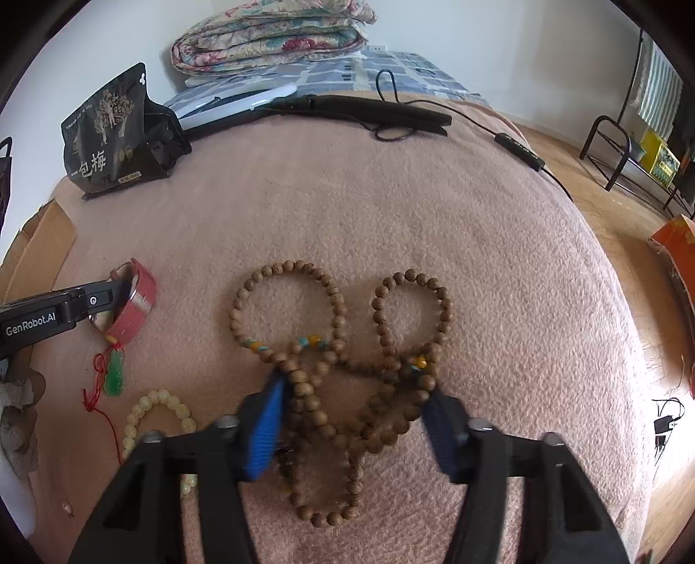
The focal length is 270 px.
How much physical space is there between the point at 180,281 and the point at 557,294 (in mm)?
250

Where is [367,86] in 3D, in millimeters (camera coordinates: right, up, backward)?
(37, 421, -396)

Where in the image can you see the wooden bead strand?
(339,382)

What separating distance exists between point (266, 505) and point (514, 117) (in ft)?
6.156

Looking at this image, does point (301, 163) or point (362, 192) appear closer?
point (362, 192)

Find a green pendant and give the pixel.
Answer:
(115, 373)

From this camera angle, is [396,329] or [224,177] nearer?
[396,329]

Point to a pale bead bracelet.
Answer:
(159, 412)

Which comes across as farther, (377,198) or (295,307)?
(377,198)

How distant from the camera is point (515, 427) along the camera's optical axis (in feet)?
0.334

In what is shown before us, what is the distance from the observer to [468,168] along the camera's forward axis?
0.685 feet

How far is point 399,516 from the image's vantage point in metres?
0.085

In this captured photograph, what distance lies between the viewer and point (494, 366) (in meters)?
0.118

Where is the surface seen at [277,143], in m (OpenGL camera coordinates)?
(-0.075, 0.166, -0.239)

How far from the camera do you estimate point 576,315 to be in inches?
5.13

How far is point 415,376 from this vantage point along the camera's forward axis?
0.357 feet

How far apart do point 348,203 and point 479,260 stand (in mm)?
97

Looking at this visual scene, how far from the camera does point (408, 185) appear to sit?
0.628 ft

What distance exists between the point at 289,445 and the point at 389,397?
0.159 ft

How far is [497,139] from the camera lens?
0.246 metres
